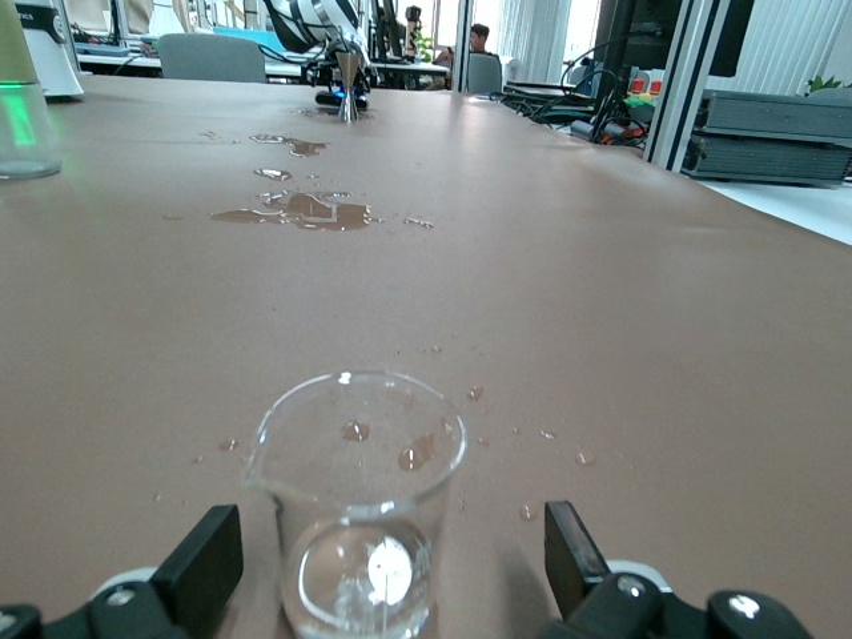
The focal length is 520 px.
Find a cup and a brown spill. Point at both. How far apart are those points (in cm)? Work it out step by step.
Cup: at (356, 455), depth ~ 20.1 cm
Brown spill: at (418, 453), depth ~ 20.5 cm
Offset across the image ~ 2.4 cm
Depth offset = 20.5 - 20.1 = 0.4 cm
Distance = sqrt(offset across the image**2 + depth offset**2) = sqrt(2.4**2 + 0.4**2) = 2.4 cm
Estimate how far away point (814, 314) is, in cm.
34.9
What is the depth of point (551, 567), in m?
0.141
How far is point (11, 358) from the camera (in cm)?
24.0
